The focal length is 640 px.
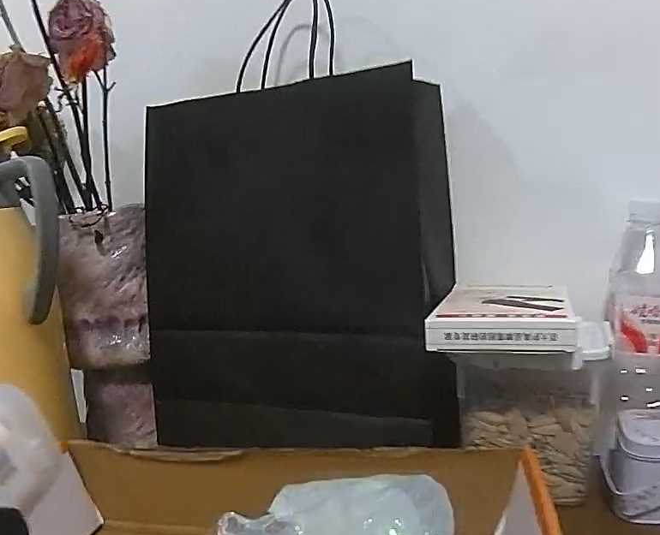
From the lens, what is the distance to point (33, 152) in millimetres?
529

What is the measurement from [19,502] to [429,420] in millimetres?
334

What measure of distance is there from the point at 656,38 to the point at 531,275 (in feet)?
0.81

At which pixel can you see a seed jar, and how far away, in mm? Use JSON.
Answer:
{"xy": [528, 425], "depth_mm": 431}

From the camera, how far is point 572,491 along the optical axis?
1.393ft

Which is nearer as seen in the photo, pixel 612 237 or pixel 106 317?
pixel 612 237

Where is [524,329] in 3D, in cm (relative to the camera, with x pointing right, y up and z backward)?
(12.1, -3.6, -38.8)

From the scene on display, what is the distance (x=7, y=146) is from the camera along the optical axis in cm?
47.5

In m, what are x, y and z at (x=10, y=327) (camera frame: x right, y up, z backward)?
(-0.243, -0.036, -0.445)

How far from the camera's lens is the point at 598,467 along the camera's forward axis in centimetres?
48.2

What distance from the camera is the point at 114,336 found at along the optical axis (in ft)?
1.84

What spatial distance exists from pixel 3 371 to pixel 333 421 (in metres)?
0.26

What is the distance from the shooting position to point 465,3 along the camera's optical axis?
1.765 ft

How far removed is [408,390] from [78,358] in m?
0.31

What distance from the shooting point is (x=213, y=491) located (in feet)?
1.35

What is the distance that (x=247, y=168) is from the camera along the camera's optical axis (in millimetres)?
513

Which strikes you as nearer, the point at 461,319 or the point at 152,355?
the point at 461,319
